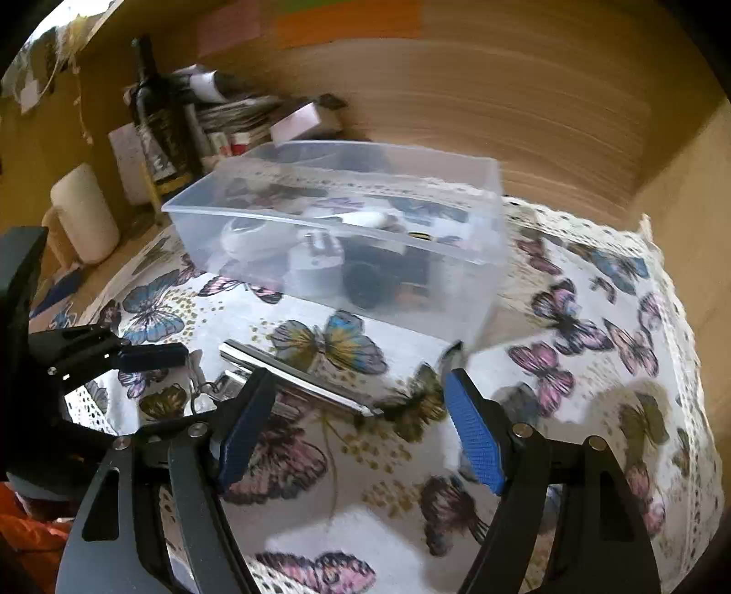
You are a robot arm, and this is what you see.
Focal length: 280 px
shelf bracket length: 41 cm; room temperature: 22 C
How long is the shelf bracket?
41 cm

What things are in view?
Clear plastic bin, shiny metal tube, butterfly-print cloth, dark bottle, stacked papers, black gripper

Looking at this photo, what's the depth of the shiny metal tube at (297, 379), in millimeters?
Around 157 millimetres.

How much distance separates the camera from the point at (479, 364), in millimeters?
Around 163 millimetres.

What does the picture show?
A black gripper with blue pads is near a shiny metal tube on a butterfly-patterned cloth, with a clear plastic bin behind it.

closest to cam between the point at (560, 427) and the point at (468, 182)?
The point at (560, 427).

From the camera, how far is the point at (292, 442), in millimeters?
Around 137 millimetres.

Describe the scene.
A clear plastic bin with several items inside sits on a white cloth printed with colourful butterflies and edged with lace. A shiny metal tube lies on the cloth in front of it, with black gripper fingers with blue pads in the foreground. Behind the bin are a dark bottle and a pile of papers against a wooden surface.

